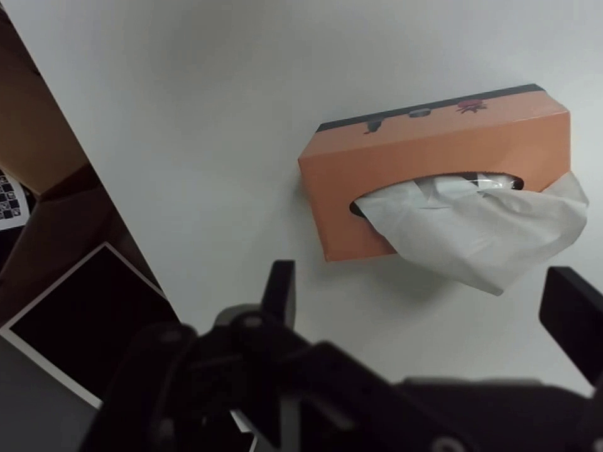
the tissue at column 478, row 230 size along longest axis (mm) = 162
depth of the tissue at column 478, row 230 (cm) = 38
